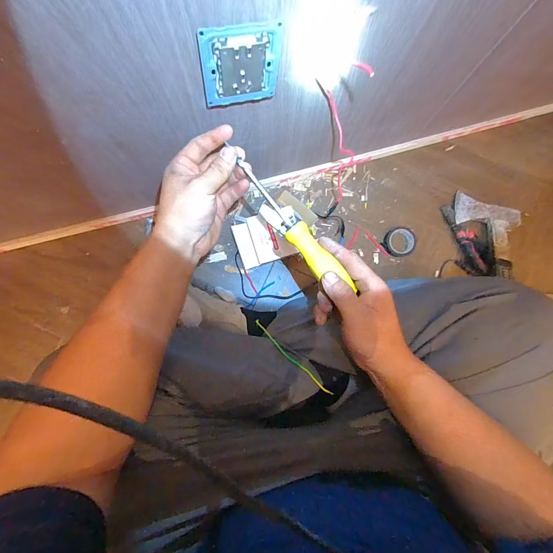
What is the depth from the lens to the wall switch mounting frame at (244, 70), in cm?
30.4
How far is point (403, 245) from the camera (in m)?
0.604
